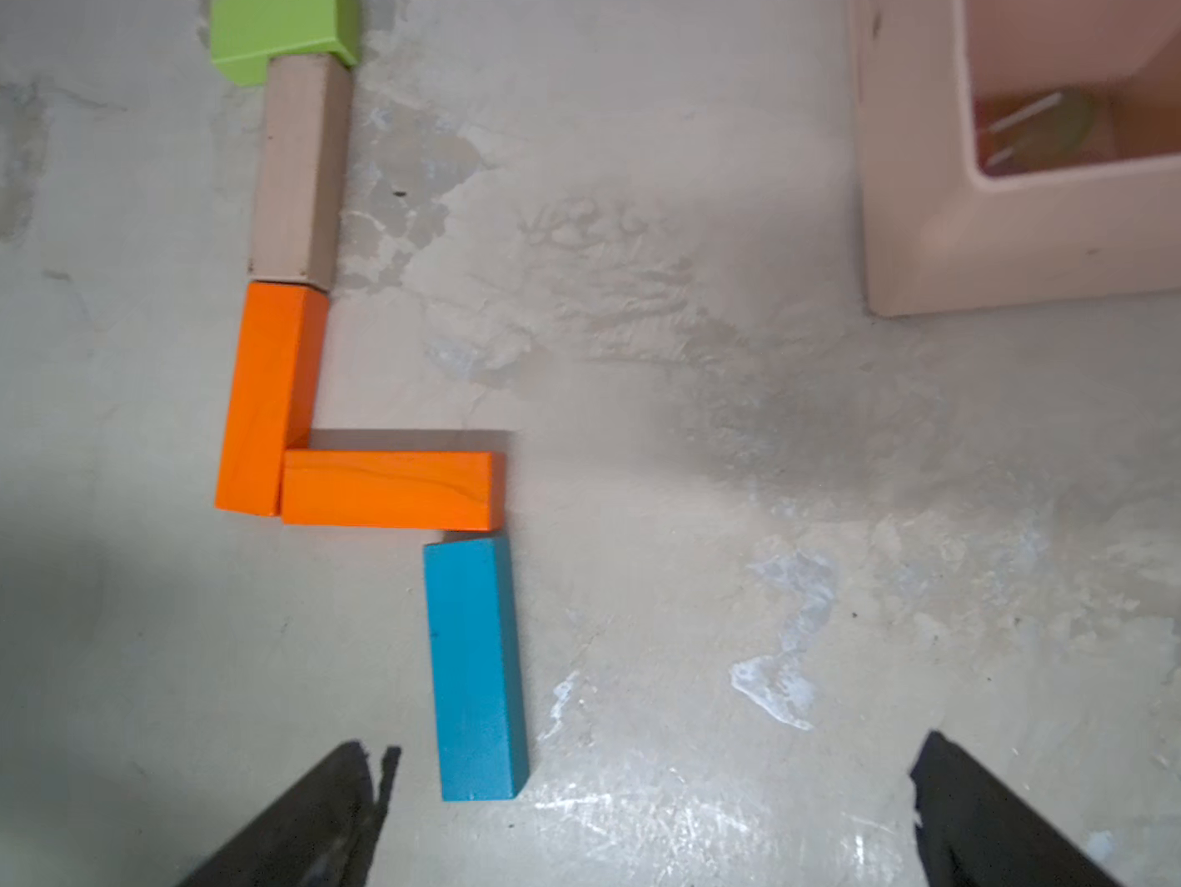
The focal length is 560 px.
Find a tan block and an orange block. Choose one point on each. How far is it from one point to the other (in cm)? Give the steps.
Tan block: at (306, 83), depth ≈ 23.7 cm
Orange block: at (284, 313), depth ≈ 23.2 cm
Difference across the image ≈ 9.2 cm
Depth difference = 23.7 − 23.2 = 0.5 cm
Straight-line distance = √(difference across the image² + depth difference²) = √(9.2² + 0.5²) = 9.2 cm
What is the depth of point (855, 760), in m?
0.201
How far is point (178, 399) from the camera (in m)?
0.257
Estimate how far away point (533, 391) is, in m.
0.229
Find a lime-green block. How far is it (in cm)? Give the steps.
Pixel: (301, 13)
Edges: (210, 43), (358, 14)
Apparent size = √((358 − 210)² + (43 − 14)²) = 151 px
True size ≈ 6.7 cm
Depth = focal length × true size ÷ apparent size = 560 × 6.7 ÷ 151 = 24.8 cm
